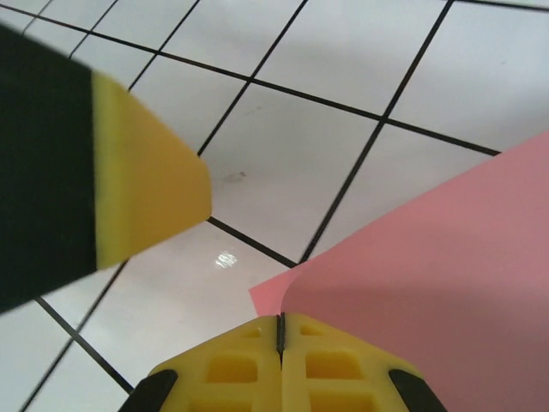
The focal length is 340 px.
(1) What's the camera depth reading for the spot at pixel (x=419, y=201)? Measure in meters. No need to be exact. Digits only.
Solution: 0.17
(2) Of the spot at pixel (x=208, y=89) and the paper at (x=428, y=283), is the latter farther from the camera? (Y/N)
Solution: N
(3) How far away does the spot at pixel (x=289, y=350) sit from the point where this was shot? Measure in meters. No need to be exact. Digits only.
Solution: 0.07
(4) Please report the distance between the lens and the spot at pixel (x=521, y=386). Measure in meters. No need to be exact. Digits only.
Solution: 0.13
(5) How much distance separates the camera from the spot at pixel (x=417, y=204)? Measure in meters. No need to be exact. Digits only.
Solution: 0.17
